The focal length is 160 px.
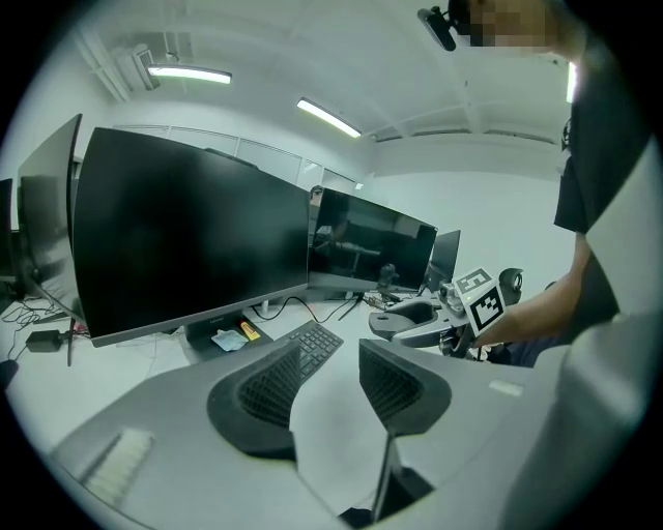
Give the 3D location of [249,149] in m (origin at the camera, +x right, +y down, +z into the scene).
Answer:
(-1.403, -1.957, 2.141)

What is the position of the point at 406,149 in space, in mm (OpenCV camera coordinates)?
(1666, -2524, 2799)

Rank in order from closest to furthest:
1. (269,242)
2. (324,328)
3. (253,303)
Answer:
1. (253,303)
2. (269,242)
3. (324,328)

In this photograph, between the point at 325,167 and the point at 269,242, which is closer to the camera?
the point at 269,242

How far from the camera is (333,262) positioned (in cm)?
57.5

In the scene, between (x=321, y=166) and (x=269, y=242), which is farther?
(x=321, y=166)

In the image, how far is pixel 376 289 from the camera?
2.247 ft

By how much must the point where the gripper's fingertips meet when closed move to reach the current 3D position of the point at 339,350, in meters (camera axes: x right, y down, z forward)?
(0.016, 0.204, 0.315)

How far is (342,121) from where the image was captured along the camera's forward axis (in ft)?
6.563

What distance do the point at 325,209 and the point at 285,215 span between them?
6.08 inches

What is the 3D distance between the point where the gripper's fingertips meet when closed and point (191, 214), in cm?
30.3

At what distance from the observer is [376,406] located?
0.278 ft

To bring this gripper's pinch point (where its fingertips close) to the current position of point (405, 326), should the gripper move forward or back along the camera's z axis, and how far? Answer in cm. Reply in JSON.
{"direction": "forward", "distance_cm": 12.8}

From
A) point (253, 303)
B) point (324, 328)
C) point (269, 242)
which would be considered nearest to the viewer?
point (253, 303)

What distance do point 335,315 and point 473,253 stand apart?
8.576 feet

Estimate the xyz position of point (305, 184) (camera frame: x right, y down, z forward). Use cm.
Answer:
(-51.7, -157.1, 289.1)

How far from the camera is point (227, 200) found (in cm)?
26.6

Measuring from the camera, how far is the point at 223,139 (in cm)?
183.0

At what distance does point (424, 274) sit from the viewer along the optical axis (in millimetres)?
767

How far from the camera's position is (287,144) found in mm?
2439

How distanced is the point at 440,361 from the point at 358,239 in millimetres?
541

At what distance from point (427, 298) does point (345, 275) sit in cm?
35.9

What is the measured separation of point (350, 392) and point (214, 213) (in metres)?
0.469

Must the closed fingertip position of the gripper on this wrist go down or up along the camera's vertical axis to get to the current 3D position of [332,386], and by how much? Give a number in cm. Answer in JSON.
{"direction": "down", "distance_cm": 22.7}

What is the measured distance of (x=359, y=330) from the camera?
1.784 feet

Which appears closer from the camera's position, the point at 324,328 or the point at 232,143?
the point at 324,328

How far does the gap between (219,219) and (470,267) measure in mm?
2963
